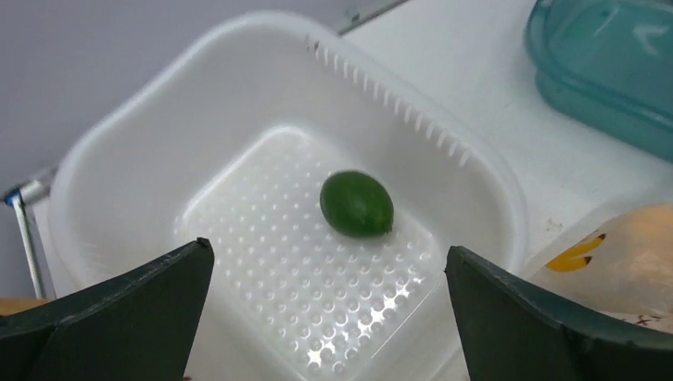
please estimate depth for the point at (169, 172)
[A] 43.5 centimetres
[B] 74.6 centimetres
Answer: A
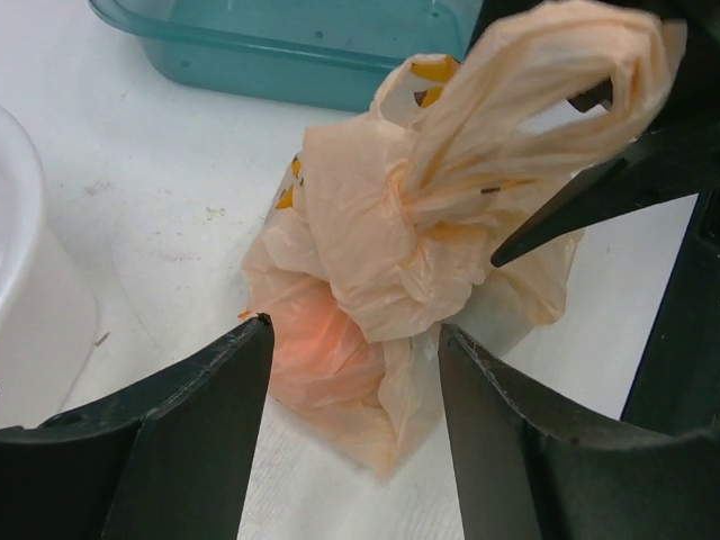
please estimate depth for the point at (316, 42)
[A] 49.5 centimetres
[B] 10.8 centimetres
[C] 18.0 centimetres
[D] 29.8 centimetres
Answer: A
